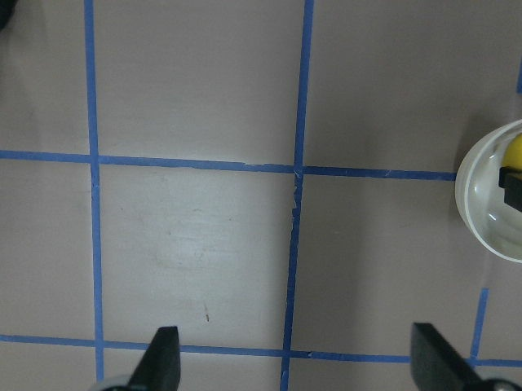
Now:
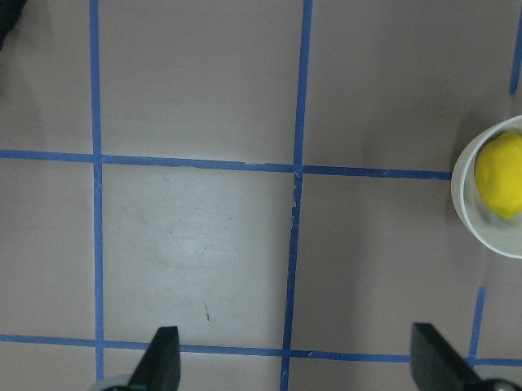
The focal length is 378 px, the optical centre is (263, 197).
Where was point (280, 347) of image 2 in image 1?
[280, 348]
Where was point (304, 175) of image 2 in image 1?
[305, 176]
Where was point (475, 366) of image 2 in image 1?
[476, 367]
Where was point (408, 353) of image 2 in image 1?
[408, 354]
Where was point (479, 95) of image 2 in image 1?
[486, 94]
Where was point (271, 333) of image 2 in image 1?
[271, 334]
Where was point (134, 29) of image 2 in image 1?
[130, 26]
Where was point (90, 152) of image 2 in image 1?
[87, 153]
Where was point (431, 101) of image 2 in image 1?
[436, 100]
